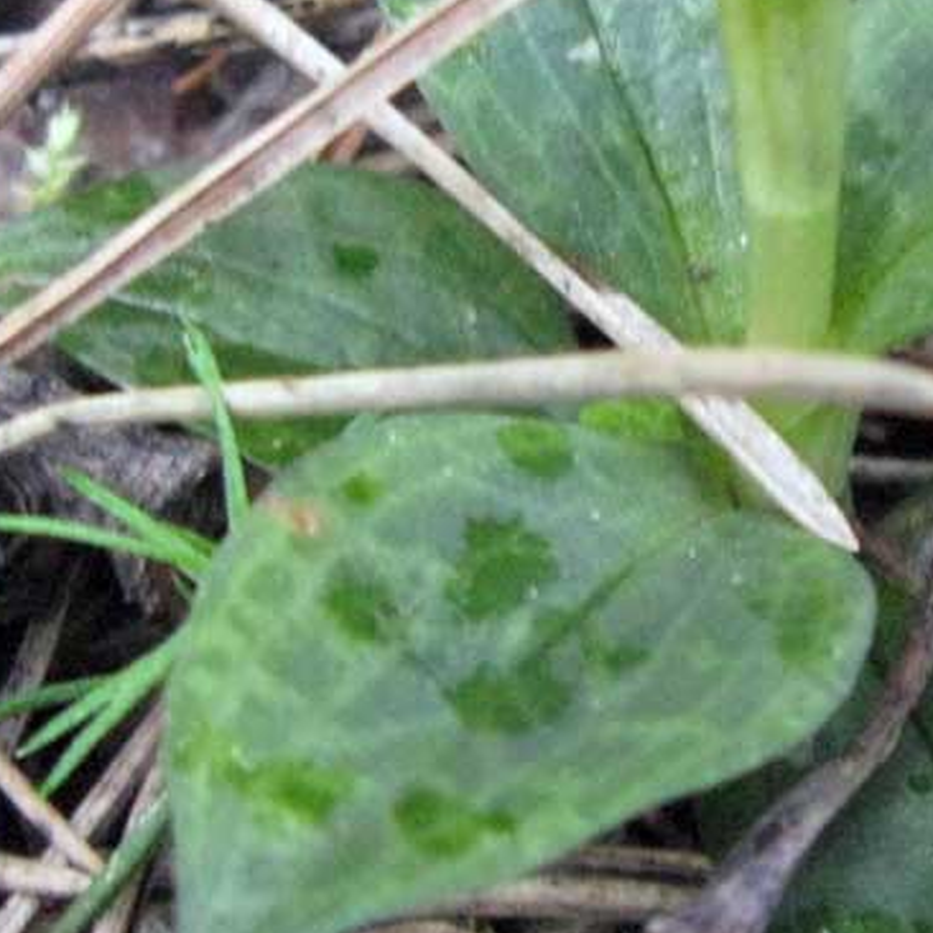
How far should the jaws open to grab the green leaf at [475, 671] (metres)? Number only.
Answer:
0.020
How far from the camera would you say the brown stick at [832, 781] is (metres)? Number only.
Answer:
0.150
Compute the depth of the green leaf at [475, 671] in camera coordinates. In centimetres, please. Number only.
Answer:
14.1
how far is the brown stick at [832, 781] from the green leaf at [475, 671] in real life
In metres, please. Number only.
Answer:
0.019
